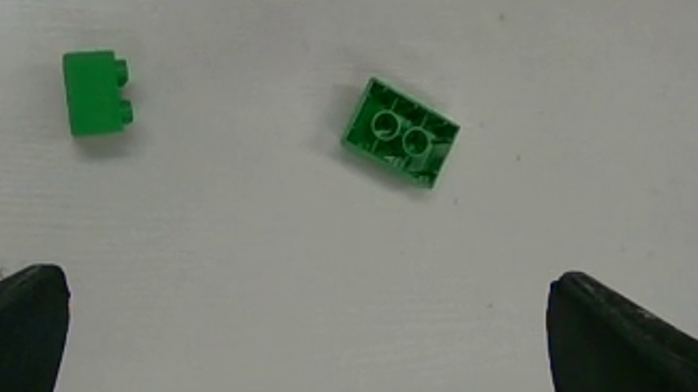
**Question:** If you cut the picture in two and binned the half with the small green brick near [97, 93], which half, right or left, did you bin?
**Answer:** left

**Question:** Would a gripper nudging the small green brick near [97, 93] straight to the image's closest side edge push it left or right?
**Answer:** left

